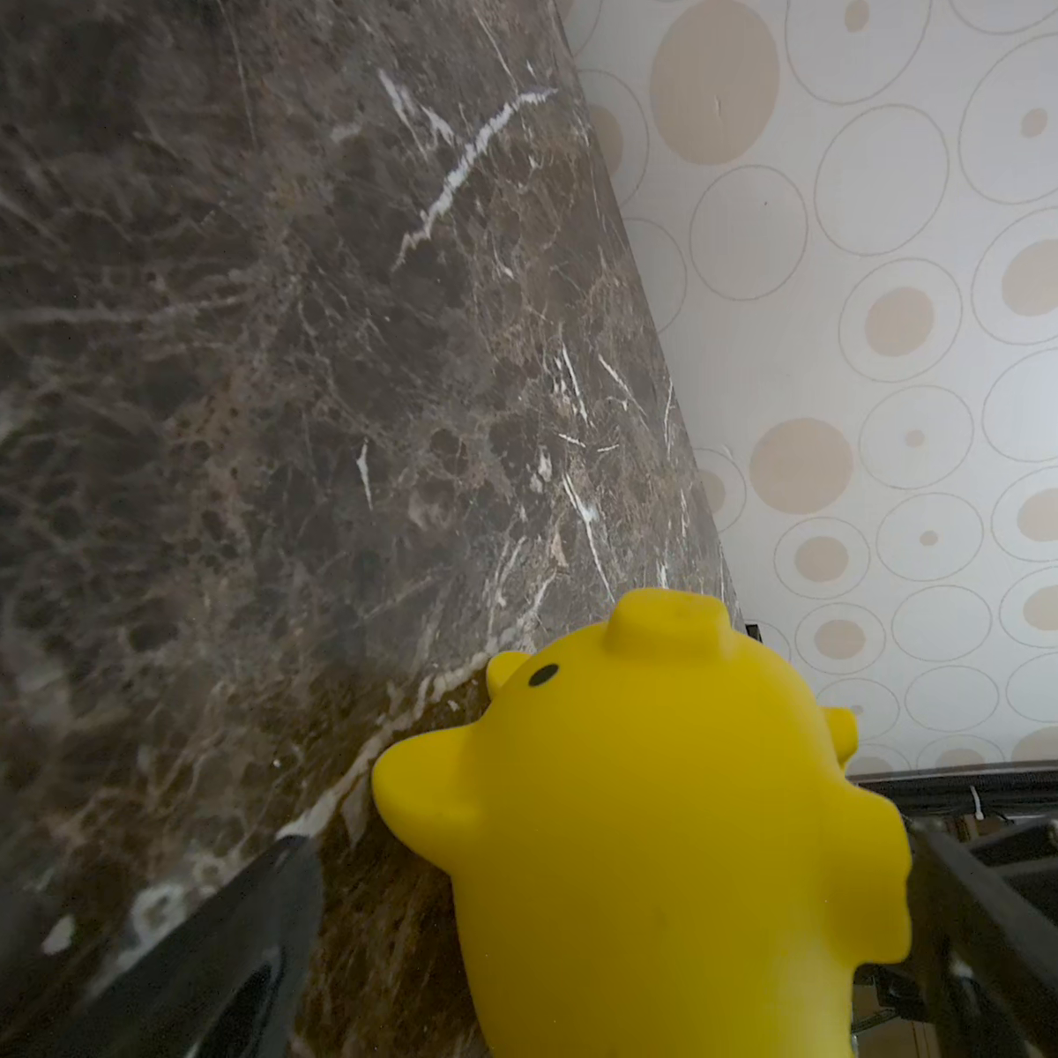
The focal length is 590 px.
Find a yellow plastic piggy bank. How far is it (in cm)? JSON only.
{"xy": [668, 857], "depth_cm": 10.7}
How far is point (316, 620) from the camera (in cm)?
13.5
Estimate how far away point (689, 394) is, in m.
0.616
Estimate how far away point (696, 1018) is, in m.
0.102
